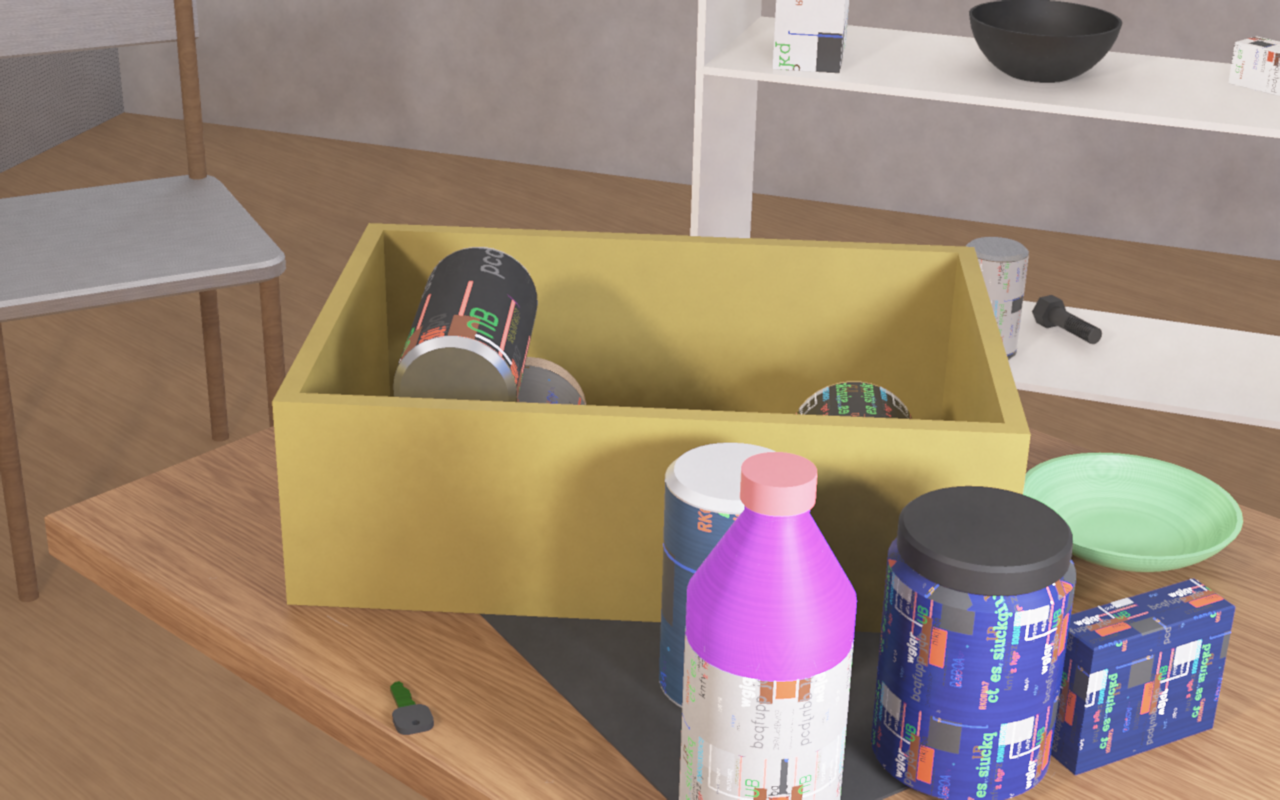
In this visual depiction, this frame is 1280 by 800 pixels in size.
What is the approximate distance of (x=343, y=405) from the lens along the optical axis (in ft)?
3.060

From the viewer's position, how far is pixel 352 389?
1081mm

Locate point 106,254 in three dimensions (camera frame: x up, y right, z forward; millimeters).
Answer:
(204, -749, 2599)

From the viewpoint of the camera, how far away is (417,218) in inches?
160.57

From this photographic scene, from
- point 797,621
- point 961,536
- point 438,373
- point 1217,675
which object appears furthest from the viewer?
point 438,373

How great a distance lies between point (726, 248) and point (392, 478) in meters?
0.302

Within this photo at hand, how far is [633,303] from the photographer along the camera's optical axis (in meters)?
1.169

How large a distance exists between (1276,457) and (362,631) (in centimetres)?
247.6

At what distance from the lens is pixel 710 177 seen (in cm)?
199.4

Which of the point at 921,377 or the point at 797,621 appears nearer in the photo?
the point at 797,621

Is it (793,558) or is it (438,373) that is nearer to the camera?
(793,558)

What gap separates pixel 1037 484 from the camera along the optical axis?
1.087 metres

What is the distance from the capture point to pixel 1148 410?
3276mm

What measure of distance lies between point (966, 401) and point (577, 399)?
8.91 inches

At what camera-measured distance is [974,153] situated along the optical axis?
4.075m

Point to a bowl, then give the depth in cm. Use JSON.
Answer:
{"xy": [1136, 510], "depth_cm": 109.4}

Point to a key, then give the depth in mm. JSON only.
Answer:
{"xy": [409, 712], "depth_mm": 897}

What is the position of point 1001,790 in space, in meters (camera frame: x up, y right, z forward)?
(-0.176, 0.163, 0.836)

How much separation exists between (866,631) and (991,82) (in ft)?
3.372
